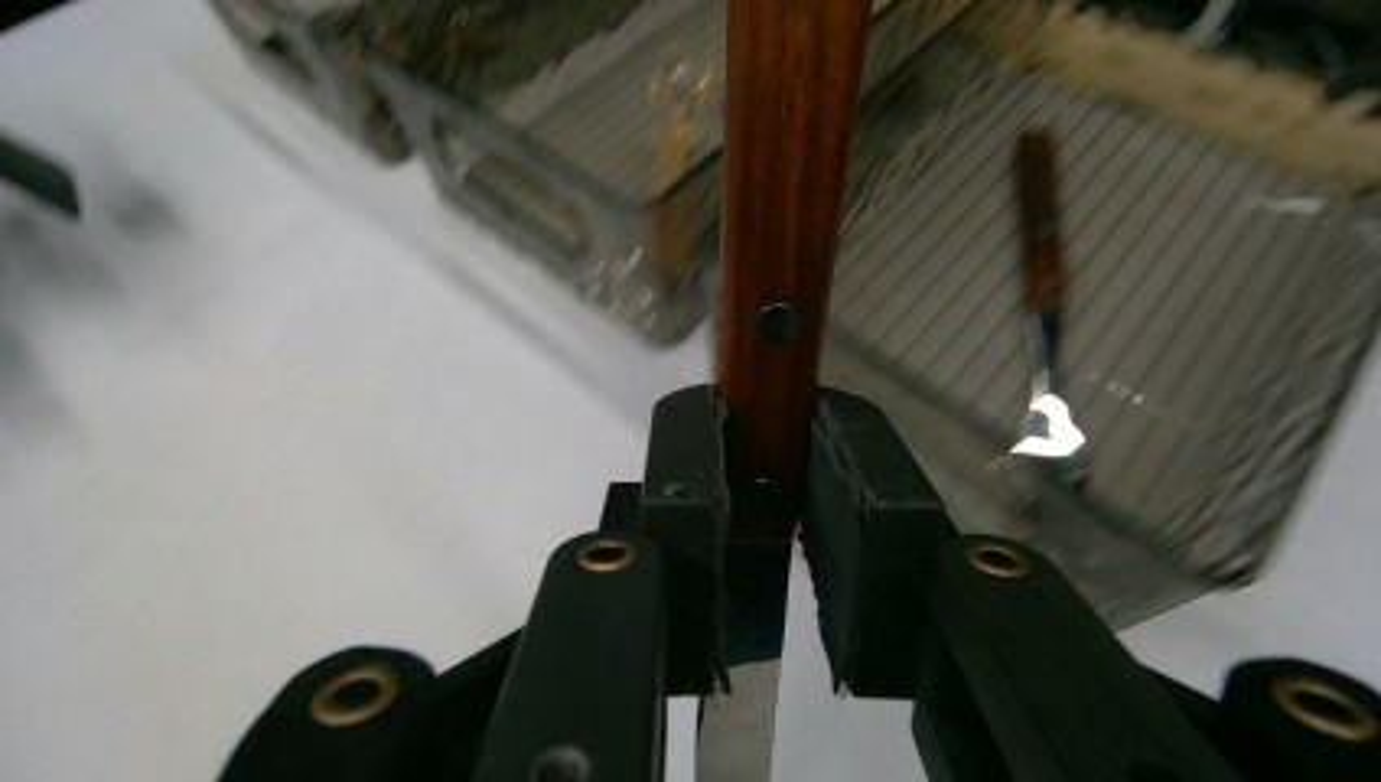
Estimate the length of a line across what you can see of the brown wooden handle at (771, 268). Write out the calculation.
Real size ~ 1.2 cm
Edges: (726, 266), (833, 272)
Size in the image = sqrt((833 - 726)**2 + (272 - 266)**2) = 107 px
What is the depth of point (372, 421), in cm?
27.0
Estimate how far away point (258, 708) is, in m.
0.22
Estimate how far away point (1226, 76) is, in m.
0.30
